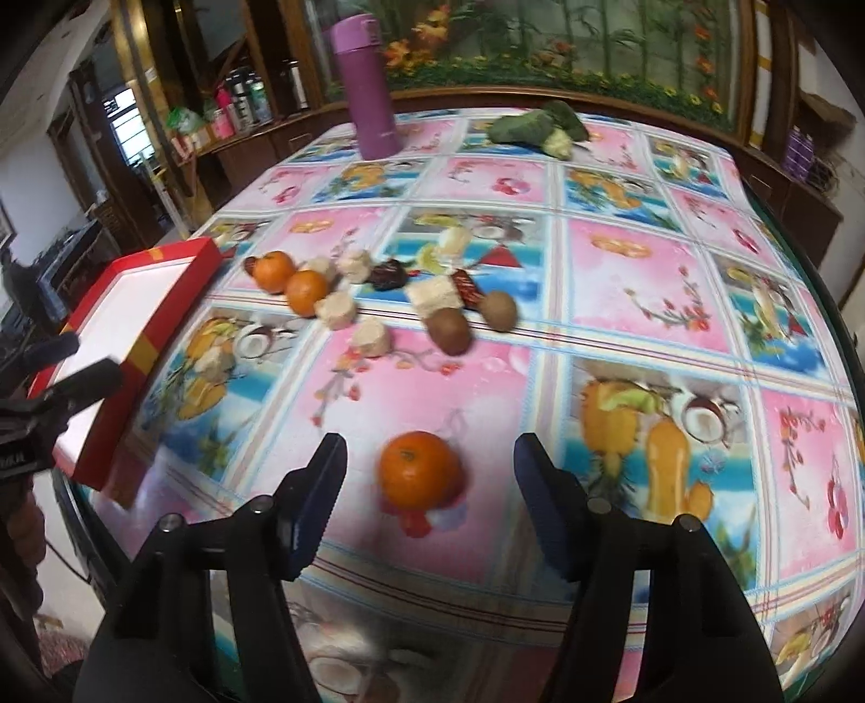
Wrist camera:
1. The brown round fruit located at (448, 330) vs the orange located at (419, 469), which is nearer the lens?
orange
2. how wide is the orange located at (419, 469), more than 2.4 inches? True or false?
false
